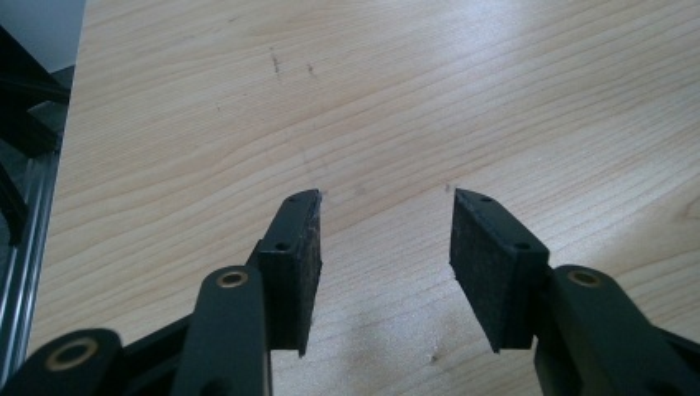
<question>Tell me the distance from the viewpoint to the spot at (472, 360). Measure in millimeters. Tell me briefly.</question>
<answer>About 128 millimeters.</answer>
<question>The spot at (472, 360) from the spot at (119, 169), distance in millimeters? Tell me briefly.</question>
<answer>About 211 millimeters, straight-line.</answer>
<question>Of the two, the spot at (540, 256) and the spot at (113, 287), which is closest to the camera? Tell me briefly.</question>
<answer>The spot at (540, 256), by the look of it.</answer>
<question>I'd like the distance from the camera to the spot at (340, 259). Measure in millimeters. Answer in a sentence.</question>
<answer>The depth is 157 millimeters.</answer>
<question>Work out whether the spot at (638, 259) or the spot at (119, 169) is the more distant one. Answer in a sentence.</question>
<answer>It would be the spot at (119, 169).</answer>
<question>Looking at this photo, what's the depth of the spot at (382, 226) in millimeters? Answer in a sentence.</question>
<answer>It's about 162 millimeters away.</answer>
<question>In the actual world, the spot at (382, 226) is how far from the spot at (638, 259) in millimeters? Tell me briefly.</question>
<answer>Estimated: 100 millimeters.</answer>
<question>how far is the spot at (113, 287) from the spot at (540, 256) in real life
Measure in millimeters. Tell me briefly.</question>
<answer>Best guess: 181 millimeters.</answer>
